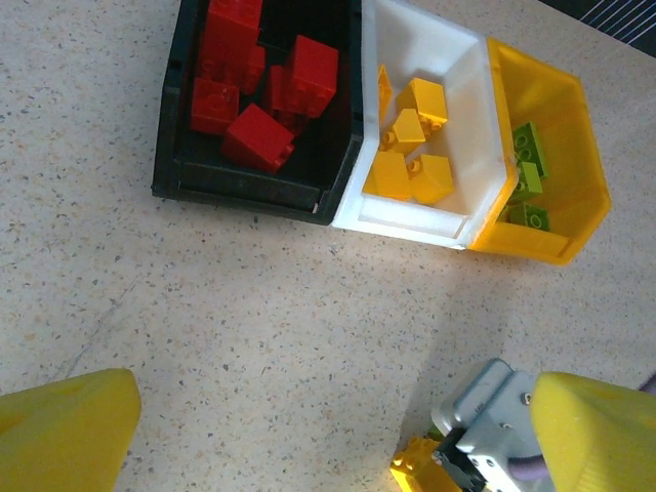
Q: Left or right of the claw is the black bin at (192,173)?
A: left
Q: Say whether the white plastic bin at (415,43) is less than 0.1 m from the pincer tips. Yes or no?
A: no
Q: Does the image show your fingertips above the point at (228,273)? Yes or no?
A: no
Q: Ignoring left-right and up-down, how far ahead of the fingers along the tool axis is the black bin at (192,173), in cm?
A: about 16.8 cm
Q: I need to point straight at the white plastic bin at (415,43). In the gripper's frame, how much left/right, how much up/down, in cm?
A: right 6.8 cm, up 7.3 cm
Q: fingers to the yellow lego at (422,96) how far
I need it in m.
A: about 0.320 m
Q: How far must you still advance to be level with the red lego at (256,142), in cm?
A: about 20.8 cm
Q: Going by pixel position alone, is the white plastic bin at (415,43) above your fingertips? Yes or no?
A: yes
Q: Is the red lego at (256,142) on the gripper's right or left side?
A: left
